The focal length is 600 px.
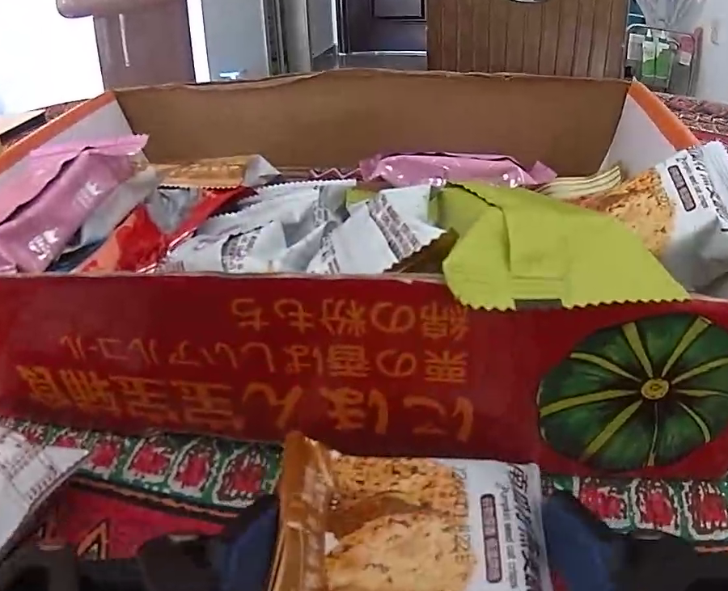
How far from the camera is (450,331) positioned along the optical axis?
14.2 centimetres

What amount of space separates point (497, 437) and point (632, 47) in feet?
6.455

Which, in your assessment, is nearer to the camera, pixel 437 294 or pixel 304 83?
pixel 437 294

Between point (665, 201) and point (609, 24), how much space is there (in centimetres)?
103.0

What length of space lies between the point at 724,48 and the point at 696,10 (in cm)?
34.7

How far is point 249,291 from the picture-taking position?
0.145 meters

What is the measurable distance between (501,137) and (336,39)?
4.509m

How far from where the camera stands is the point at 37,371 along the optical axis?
0.597 feet

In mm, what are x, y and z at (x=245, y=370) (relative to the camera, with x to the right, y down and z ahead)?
(-33, 20, 163)

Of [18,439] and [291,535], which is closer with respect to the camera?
[291,535]

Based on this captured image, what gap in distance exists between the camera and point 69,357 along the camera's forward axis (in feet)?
0.570

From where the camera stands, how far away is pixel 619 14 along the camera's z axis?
3.219ft

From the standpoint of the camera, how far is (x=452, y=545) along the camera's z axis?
12.2 centimetres

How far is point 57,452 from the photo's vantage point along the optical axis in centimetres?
16.5

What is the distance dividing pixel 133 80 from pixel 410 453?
46.2 centimetres

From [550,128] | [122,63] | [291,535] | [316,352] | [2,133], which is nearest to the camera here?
[291,535]

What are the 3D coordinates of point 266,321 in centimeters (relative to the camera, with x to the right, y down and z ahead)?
(-2.4, 0.6, 15.0)

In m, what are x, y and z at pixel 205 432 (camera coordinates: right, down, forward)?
(-0.051, 0.043, 0.185)

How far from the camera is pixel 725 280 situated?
15.8 cm

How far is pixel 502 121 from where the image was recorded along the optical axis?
33.3 centimetres

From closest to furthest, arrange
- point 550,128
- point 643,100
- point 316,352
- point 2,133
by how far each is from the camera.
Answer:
point 316,352
point 643,100
point 550,128
point 2,133

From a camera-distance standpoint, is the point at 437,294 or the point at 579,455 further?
the point at 579,455

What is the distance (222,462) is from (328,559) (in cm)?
7.3
